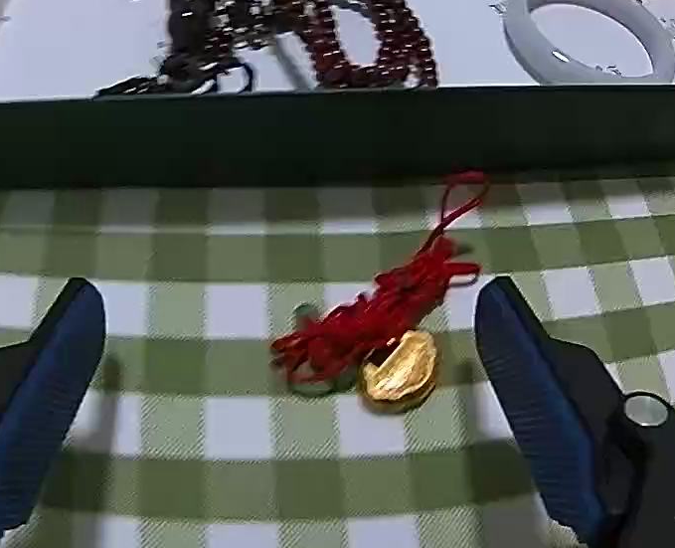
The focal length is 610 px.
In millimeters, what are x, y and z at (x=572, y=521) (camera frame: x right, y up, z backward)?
(32, -36, -77)

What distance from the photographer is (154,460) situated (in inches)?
4.93

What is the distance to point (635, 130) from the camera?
0.161m

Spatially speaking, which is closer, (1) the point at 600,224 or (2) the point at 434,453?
(2) the point at 434,453

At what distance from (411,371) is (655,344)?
0.070 m

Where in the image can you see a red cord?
[373,306]

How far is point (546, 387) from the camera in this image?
0.298 feet

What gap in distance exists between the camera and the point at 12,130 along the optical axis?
0.425 feet

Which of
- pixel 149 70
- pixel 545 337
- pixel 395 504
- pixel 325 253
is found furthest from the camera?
pixel 149 70

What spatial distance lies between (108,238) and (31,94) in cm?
6.1

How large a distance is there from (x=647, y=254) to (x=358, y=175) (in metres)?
0.088

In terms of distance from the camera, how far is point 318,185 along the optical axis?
0.164 meters

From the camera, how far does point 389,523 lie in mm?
124

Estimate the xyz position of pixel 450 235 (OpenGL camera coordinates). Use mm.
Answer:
(30, 10, -161)

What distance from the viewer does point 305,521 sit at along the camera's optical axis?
12.3cm

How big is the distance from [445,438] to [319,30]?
12.5 cm

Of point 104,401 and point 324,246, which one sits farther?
point 324,246

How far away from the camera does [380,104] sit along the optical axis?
0.449 feet
